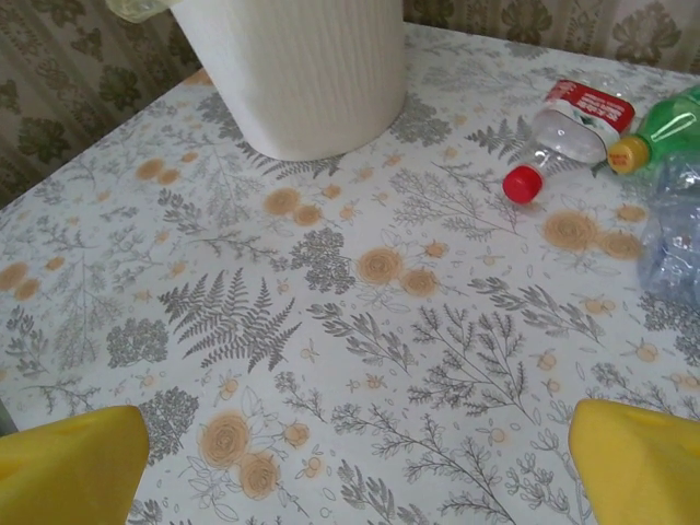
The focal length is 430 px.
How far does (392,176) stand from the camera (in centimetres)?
46.3

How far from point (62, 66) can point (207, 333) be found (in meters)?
0.507

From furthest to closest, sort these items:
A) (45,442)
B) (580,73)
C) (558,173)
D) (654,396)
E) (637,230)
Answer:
(580,73)
(558,173)
(637,230)
(654,396)
(45,442)

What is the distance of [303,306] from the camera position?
0.387 meters

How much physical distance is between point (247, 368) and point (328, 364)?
7.1cm

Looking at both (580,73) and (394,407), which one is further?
(580,73)

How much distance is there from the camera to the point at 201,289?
16.62 inches

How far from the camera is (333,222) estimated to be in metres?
0.440

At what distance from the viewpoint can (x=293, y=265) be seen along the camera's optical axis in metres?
0.417

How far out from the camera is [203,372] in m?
0.367

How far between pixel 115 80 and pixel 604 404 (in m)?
0.799

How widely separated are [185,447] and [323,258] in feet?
0.652

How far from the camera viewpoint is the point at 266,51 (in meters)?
0.388

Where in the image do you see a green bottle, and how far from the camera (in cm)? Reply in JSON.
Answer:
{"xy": [669, 126], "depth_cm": 36.6}

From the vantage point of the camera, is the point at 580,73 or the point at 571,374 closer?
the point at 571,374

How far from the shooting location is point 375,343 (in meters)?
0.352

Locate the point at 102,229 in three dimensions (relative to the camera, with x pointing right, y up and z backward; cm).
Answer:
(-30.2, 4.0, -50.9)

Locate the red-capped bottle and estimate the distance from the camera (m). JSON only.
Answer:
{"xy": [563, 131], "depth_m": 0.400}

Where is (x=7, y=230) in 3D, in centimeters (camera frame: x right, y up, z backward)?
(-44.8, 4.1, -54.6)
